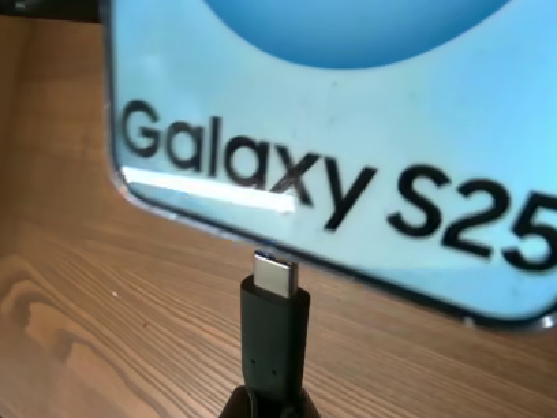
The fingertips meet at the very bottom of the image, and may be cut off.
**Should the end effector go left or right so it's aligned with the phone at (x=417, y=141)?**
Right, no doubt.

